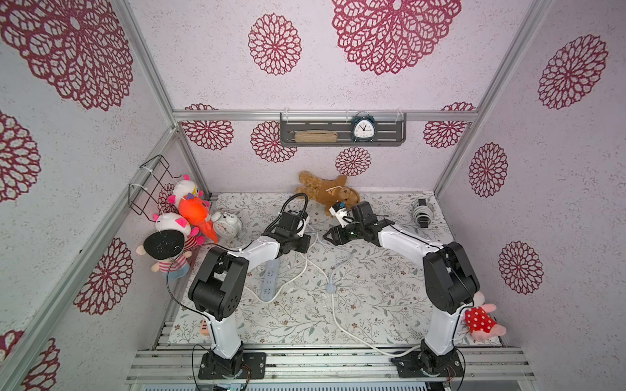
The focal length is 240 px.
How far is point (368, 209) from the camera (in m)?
0.76
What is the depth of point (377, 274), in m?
0.96
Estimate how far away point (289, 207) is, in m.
1.19
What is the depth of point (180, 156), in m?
1.05
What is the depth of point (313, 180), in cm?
116.6
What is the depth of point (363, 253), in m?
1.02
